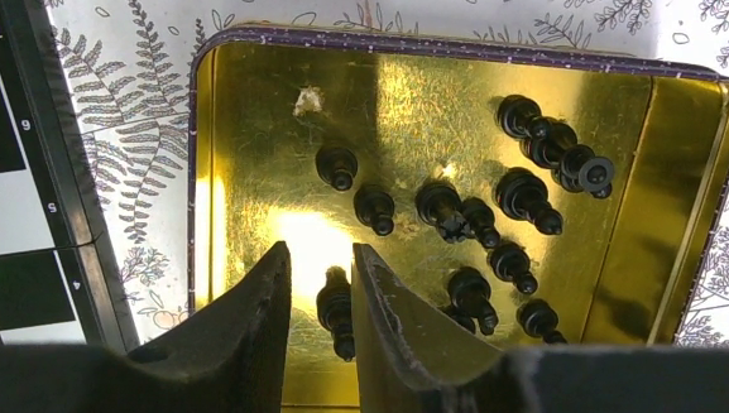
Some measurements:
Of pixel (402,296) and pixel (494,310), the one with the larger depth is pixel (494,310).
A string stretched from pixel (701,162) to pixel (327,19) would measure 5.4 inches.
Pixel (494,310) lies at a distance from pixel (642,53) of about 4.8 inches.
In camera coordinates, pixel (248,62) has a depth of 7.7 inches.
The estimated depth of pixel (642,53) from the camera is 8.6 inches.
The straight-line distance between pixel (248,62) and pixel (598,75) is 5.2 inches.
